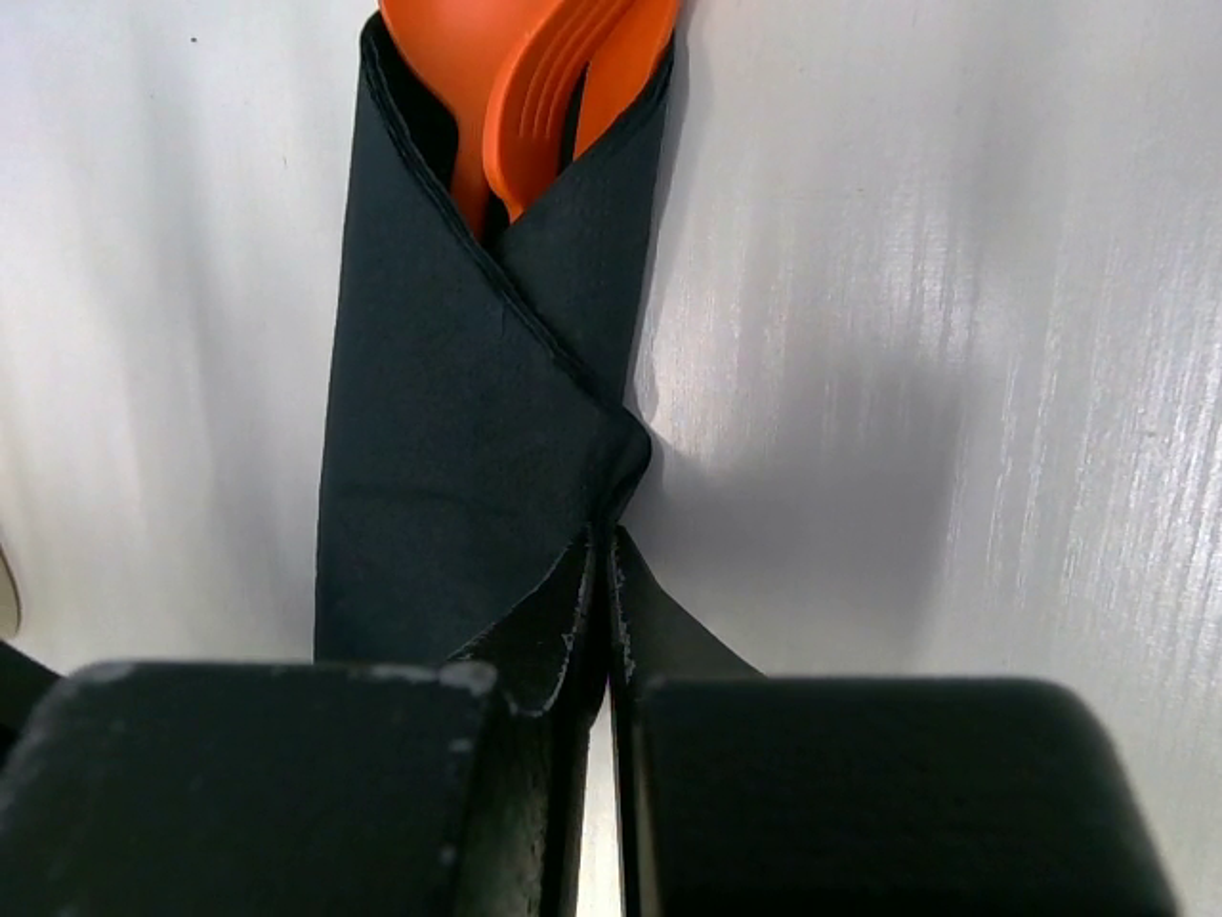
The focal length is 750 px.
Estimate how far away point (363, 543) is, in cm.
17.9
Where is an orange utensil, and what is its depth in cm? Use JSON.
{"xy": [531, 90], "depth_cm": 12.4}
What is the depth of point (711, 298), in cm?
13.2
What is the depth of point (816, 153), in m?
0.12
